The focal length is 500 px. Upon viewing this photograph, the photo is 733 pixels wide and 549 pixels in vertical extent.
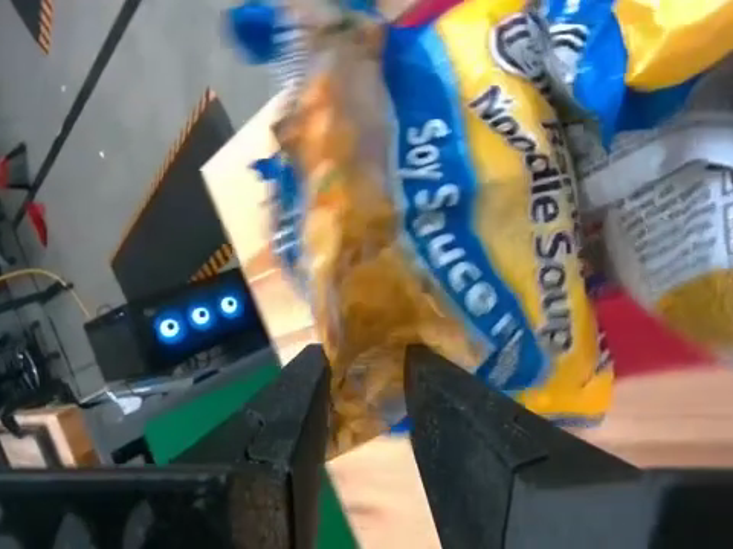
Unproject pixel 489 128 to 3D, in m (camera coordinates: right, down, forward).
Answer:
(0.029, -0.035, 0.122)

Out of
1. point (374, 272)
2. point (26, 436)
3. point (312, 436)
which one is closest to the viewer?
point (312, 436)

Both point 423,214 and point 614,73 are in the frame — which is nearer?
point 614,73

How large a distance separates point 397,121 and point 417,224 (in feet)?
0.083

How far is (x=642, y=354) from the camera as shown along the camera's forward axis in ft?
0.683

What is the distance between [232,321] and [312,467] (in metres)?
1.617

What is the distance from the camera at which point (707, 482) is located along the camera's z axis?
3.7cm

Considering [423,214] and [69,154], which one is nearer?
[423,214]

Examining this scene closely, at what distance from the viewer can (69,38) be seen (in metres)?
2.170

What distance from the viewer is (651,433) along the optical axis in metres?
0.216

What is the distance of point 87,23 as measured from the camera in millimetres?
2036

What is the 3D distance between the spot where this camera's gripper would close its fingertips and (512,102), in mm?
71

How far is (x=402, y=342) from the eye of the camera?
0.111 meters

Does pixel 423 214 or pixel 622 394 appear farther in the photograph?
pixel 622 394

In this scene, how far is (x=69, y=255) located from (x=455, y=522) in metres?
3.408

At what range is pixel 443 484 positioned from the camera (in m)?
0.083

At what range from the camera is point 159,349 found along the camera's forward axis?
1.466 m

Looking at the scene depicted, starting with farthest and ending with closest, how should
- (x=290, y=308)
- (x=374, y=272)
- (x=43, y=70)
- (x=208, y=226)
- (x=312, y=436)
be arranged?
1. (x=43, y=70)
2. (x=208, y=226)
3. (x=290, y=308)
4. (x=374, y=272)
5. (x=312, y=436)

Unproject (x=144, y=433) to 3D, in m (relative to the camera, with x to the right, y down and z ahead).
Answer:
(-0.481, 0.345, 1.022)

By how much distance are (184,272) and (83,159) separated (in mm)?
966

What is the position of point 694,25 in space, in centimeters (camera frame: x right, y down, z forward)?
(5.1, -3.9, 8.2)

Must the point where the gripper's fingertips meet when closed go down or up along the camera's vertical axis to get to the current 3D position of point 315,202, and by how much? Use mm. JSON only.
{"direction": "up", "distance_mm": 35}

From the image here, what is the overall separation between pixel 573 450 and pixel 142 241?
8.000 feet

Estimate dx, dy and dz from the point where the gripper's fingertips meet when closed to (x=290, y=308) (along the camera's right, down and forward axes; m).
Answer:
(-0.053, 0.004, 0.232)

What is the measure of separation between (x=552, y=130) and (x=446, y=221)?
0.034 m

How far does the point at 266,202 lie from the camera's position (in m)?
0.332

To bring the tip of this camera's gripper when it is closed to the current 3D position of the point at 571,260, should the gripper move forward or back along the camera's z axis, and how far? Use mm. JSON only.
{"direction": "forward", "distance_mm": 21}
